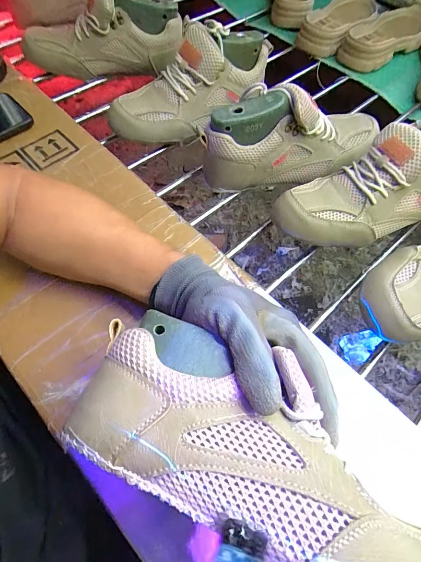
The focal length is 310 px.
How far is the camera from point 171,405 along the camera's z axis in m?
0.19

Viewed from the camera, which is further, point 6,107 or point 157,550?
point 6,107

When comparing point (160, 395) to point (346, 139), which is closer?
point (160, 395)

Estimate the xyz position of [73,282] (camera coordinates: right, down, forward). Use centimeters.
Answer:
(-14.6, 0.2, 33.6)

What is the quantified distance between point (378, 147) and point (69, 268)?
377 mm

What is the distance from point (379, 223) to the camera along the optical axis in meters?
0.39

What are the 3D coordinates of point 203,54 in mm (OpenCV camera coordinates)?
(-10, -321, 448)

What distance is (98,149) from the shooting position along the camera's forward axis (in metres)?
0.44

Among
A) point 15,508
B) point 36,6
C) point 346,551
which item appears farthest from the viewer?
point 36,6

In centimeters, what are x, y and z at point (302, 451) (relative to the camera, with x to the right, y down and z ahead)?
(5.4, 10.0, 18.5)

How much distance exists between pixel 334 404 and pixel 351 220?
0.785 ft

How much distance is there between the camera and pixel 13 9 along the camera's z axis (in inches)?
26.01

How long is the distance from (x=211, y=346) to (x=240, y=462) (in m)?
0.07

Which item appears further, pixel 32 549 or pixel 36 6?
pixel 36 6

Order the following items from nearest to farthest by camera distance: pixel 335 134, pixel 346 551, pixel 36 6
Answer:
1. pixel 346 551
2. pixel 335 134
3. pixel 36 6

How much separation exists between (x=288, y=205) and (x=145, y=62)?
0.41 m

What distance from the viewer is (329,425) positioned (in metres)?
0.21

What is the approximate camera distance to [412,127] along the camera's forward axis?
36.0 centimetres

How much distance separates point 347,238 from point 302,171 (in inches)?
5.04

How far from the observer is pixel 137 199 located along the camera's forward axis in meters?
0.40

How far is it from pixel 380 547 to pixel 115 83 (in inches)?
28.08

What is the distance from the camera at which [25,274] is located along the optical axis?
0.34 meters

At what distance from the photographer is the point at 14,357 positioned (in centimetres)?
30.1
